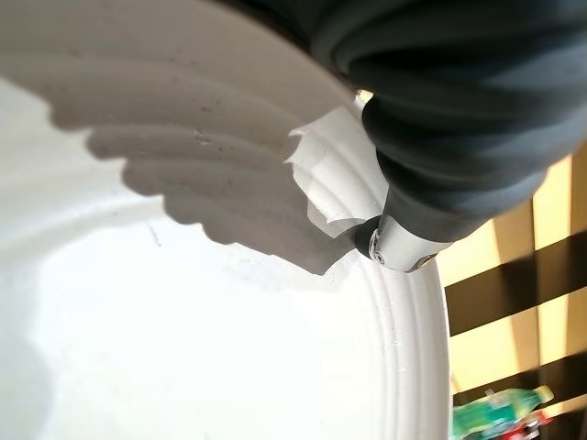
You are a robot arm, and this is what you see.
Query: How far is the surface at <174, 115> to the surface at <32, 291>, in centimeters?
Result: Just about 7.0 cm.
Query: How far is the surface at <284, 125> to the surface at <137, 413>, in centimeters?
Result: Just about 11.3 cm.
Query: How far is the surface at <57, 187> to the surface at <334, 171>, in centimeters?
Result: Just about 9.1 cm.
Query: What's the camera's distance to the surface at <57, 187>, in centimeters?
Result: Maybe 8.8 cm.
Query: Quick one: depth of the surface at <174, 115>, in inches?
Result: The camera is 3.5 in from the surface at <174, 115>.
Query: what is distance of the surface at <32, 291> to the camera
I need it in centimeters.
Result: Roughly 8.7 cm.
